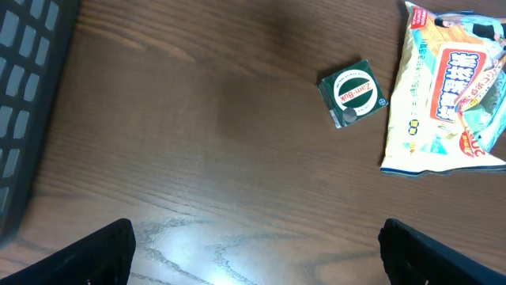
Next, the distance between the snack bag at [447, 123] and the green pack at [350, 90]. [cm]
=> approx. 11.7 cm
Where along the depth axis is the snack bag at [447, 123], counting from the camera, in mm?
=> approx. 296 mm
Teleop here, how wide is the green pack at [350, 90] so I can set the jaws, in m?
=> approx. 0.065 m
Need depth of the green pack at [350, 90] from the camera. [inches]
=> approx. 12.0 in
